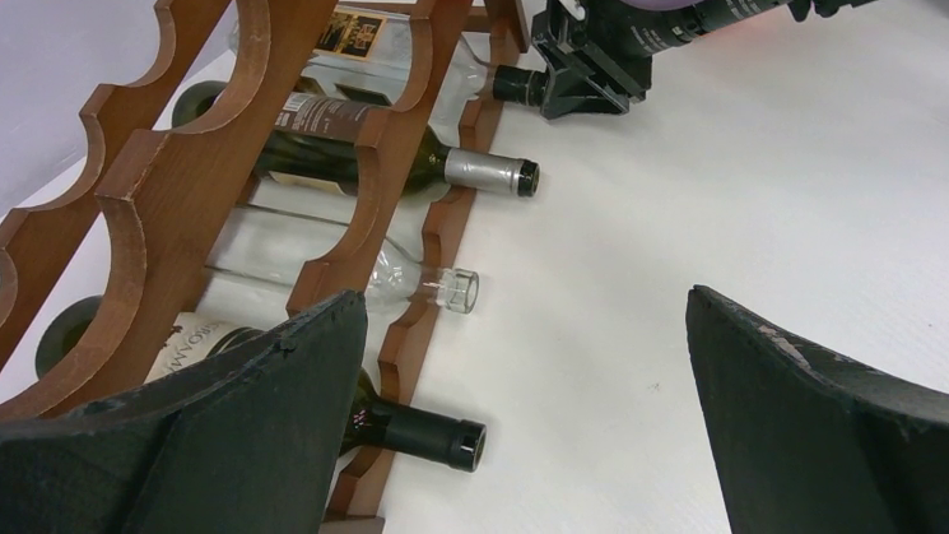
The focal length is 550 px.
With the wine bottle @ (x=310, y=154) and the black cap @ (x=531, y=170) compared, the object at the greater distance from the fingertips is the wine bottle.
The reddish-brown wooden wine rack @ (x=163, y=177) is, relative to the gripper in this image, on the left.
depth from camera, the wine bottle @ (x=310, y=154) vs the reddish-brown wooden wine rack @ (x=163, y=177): farther
